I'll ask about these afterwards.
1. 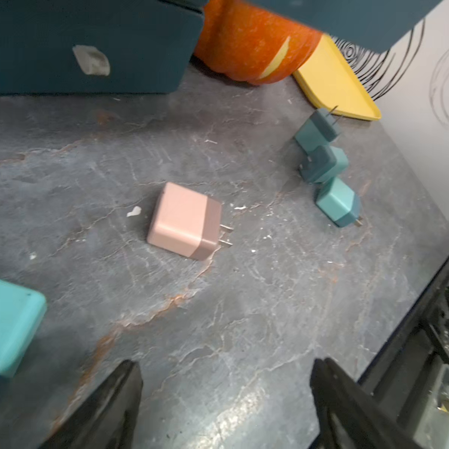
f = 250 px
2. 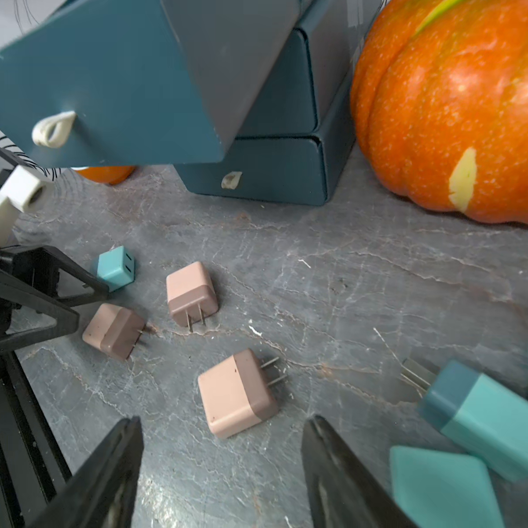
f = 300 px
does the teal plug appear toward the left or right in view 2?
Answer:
right
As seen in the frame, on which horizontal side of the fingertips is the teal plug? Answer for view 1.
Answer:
right
